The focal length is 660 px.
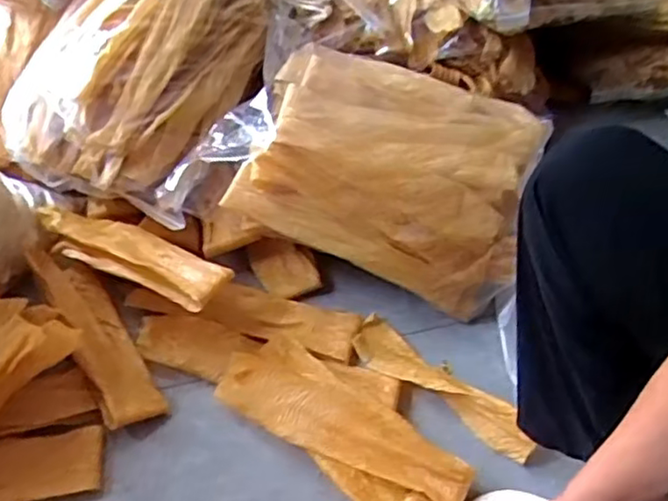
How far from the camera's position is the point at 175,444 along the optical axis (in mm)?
773

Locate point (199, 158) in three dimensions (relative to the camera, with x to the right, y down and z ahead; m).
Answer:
(-0.176, -0.120, 0.862)

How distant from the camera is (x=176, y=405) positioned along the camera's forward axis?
810 mm

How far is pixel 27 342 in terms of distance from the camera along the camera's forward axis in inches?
28.19

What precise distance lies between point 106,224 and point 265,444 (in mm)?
390

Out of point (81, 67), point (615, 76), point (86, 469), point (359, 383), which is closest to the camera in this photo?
point (86, 469)

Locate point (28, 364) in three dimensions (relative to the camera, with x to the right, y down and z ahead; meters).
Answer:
(-0.333, 0.125, 0.717)

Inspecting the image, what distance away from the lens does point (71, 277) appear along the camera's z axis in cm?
90.2

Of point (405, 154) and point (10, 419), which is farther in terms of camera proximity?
point (405, 154)

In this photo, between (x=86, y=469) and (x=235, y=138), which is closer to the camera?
(x=86, y=469)

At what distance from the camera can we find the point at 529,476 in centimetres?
77.7

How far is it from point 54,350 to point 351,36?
667 mm

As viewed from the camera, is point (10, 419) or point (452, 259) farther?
point (452, 259)

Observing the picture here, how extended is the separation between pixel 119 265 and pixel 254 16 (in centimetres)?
47.2

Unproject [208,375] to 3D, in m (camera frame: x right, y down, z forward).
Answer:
(-0.161, 0.160, 0.841)

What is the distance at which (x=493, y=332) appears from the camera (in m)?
0.917

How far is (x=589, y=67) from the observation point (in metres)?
1.222

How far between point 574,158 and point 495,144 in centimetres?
38.4

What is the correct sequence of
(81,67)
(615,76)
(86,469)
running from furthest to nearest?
1. (615,76)
2. (81,67)
3. (86,469)

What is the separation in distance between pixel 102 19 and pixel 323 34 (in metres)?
0.340

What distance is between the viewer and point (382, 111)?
0.931 metres

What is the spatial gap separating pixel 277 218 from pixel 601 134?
1.458 ft

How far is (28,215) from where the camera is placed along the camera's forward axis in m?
0.932
